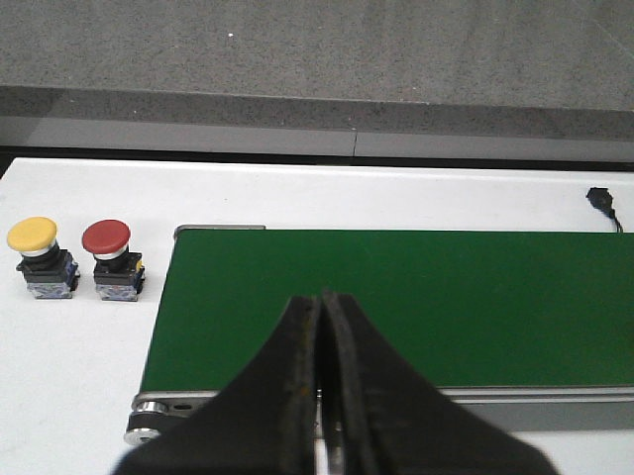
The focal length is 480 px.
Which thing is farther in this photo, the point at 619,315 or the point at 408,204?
the point at 408,204

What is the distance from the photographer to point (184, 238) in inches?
16.48

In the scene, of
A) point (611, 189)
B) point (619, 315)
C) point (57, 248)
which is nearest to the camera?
point (619, 315)

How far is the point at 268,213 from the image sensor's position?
54.7 centimetres

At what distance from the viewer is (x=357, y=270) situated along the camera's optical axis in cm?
40.3

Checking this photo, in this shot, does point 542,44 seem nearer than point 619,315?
No

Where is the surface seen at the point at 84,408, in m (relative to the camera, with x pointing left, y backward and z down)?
(0.180, -0.377, 0.148)

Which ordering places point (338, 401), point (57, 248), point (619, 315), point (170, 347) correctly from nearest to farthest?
point (338, 401) < point (170, 347) < point (619, 315) < point (57, 248)

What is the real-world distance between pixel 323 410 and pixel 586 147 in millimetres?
615

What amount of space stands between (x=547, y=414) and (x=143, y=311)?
1.131 ft

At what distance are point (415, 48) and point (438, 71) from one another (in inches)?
2.54

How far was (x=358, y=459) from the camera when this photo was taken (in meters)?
0.06

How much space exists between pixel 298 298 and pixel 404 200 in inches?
18.69

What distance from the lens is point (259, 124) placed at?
1.873 feet

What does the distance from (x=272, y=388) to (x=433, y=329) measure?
314 millimetres

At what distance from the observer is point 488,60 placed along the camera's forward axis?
637 mm

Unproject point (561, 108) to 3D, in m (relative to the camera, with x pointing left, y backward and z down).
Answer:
(-0.279, -0.562, -0.123)

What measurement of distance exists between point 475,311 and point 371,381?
0.33 metres

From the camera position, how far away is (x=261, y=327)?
360 mm

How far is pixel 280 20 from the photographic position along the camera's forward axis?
69.7 cm

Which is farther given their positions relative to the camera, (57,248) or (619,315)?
(57,248)

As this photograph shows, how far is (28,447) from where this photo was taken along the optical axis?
354mm

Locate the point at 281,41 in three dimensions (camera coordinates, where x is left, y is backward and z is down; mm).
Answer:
(48, -646, -232)
